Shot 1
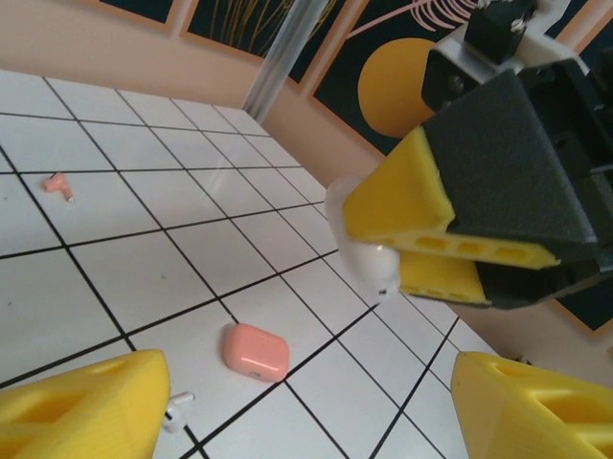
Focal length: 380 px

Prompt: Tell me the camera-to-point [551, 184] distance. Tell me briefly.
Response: 103 millimeters.

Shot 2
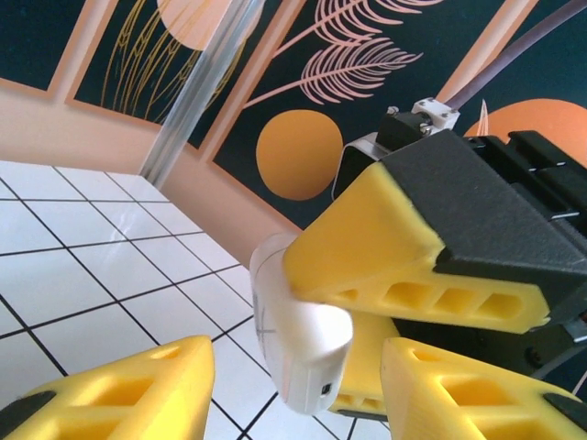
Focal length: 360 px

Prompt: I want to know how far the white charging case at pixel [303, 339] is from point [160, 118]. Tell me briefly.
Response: Looks like 745 millimeters.

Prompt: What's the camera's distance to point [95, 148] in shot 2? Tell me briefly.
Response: Close to 654 millimeters.

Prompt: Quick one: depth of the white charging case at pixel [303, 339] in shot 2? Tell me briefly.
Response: Close to 95 millimeters.

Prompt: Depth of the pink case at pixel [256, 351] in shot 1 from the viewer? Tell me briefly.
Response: It's about 325 millimeters away.

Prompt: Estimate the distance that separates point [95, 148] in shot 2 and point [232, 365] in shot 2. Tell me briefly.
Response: Around 473 millimeters.

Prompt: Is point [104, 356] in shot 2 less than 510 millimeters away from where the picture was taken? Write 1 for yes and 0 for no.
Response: 1

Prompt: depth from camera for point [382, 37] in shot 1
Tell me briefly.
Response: It's 701 millimeters away.

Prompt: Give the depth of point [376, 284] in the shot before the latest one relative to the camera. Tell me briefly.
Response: Around 144 millimeters.

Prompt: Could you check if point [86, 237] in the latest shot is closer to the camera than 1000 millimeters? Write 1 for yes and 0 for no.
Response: 1

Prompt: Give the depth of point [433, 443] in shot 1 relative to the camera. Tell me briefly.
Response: Looks like 383 millimeters.

